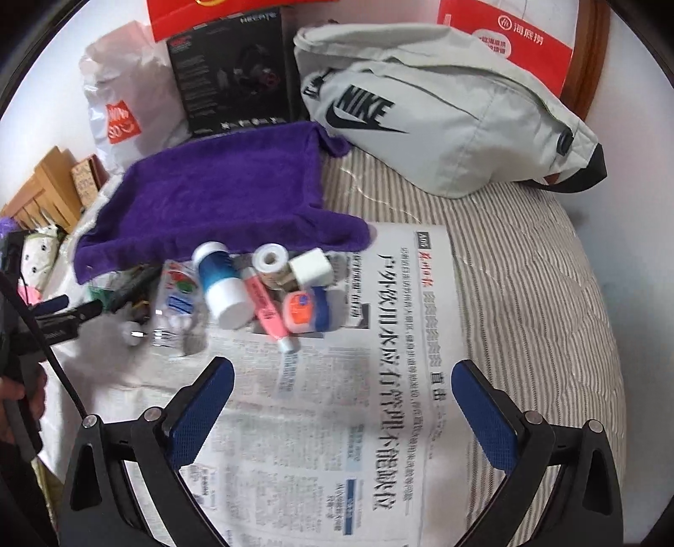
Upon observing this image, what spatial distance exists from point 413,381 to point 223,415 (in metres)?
0.144

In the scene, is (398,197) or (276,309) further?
(398,197)

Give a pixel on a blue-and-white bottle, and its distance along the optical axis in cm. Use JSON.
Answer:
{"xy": [220, 283], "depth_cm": 18.6}

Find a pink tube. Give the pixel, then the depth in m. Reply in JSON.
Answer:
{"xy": [269, 313], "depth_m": 0.198}

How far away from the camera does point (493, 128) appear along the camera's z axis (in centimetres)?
18.2

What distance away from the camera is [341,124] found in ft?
1.015

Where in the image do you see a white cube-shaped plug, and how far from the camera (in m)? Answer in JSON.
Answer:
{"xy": [311, 266], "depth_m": 0.204}

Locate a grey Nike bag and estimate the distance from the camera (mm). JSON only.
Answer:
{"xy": [441, 114], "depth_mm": 204}

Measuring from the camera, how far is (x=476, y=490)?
131mm

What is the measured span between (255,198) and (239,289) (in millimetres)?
139

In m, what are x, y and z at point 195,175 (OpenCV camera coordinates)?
(-0.217, -0.165, 0.313)

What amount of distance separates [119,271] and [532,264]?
50.1 centimetres

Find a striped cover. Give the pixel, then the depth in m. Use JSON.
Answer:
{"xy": [526, 295], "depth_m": 0.219}

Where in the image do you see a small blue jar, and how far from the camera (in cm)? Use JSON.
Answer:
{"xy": [305, 311], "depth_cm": 19.1}

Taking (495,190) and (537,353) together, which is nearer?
(537,353)

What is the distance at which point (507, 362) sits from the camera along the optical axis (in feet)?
0.608

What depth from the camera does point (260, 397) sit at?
17.1cm

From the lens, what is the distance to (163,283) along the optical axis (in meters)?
0.182

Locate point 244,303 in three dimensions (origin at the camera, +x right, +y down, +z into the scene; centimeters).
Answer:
(-7.4, 1.3, 18.5)

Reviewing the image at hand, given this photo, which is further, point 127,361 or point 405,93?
point 405,93

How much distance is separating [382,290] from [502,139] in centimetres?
19.4

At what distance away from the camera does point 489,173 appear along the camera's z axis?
0.242m

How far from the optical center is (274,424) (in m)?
0.159
